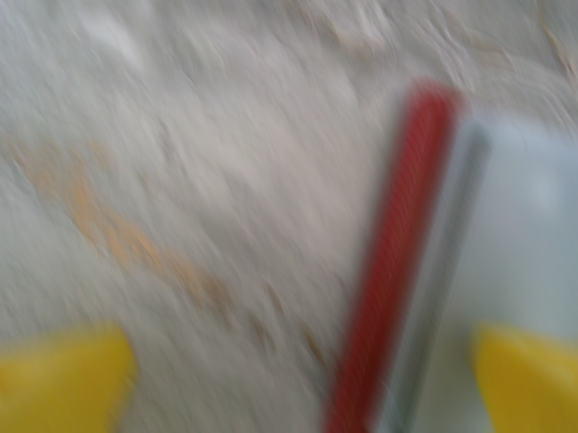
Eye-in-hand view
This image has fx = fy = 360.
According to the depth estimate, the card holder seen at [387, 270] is 9.8 centimetres from the camera.
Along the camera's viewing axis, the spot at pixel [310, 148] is 10.0 centimetres out.
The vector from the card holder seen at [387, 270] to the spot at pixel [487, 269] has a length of 2.8 centimetres.
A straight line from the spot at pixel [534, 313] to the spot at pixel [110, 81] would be 13.4 centimetres long.
